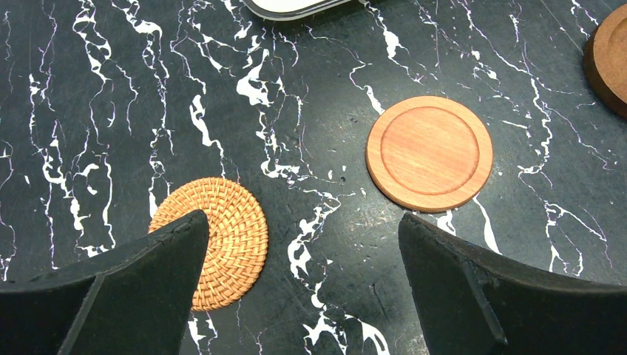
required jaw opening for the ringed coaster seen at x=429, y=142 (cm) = 8.9
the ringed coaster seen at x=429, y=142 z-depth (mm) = 235
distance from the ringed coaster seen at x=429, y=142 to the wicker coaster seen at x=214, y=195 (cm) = 16.7
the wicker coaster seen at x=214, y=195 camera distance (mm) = 248
